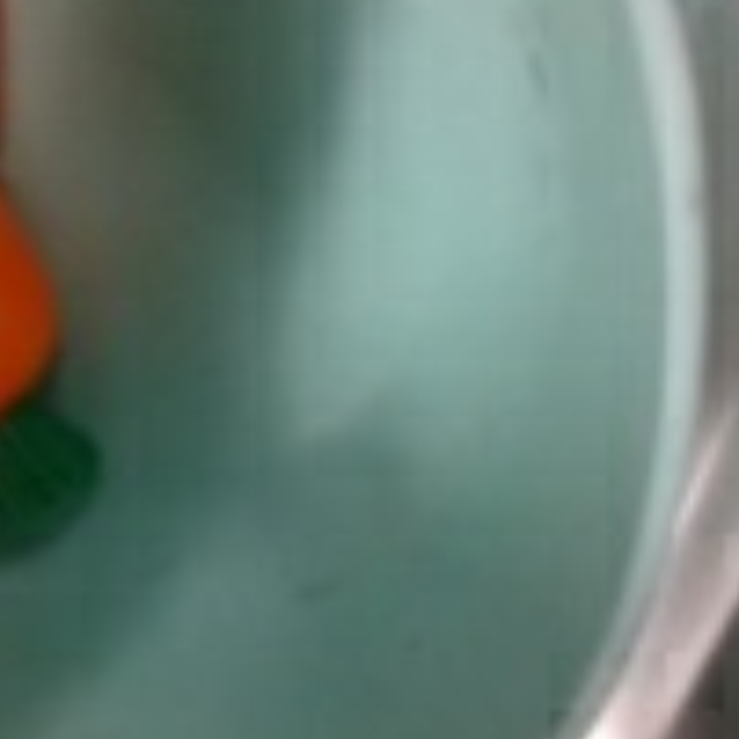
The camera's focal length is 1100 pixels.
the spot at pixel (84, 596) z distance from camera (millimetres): 134
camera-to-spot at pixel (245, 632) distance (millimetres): 123
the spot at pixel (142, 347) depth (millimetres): 130
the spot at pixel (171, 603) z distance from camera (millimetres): 131
